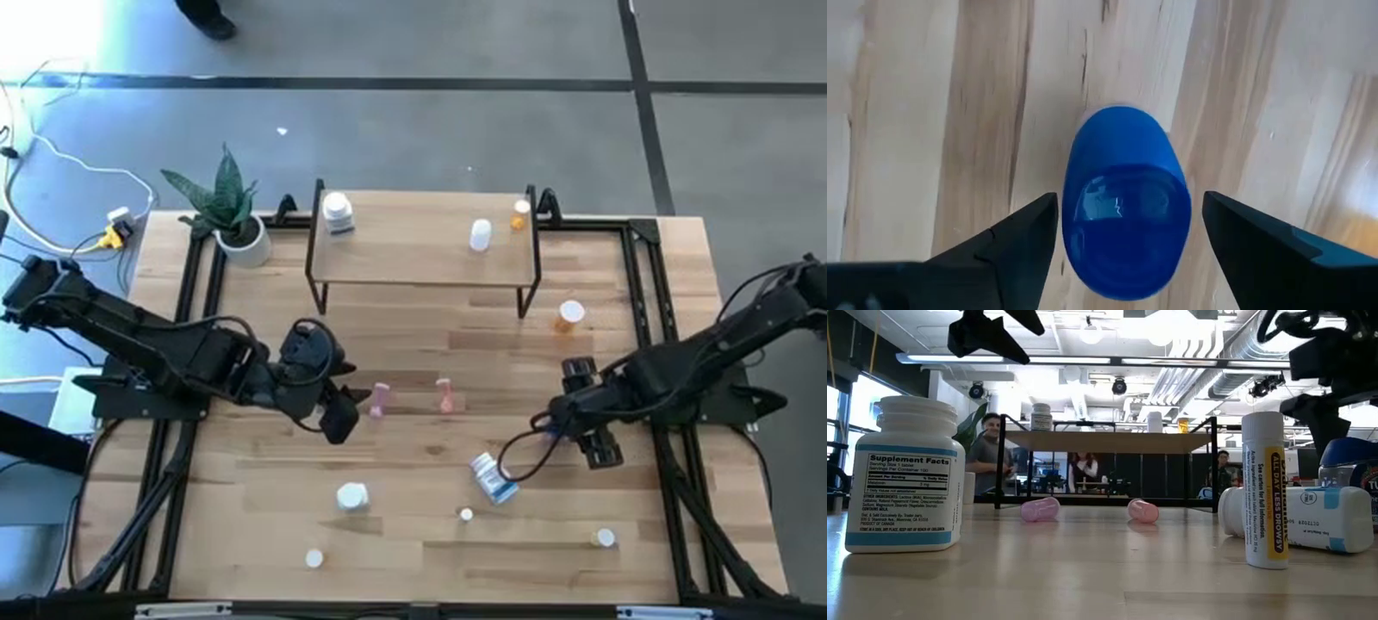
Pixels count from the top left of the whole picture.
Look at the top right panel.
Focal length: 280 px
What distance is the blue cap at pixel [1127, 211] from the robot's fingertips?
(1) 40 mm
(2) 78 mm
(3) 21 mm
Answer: (3) 21 mm
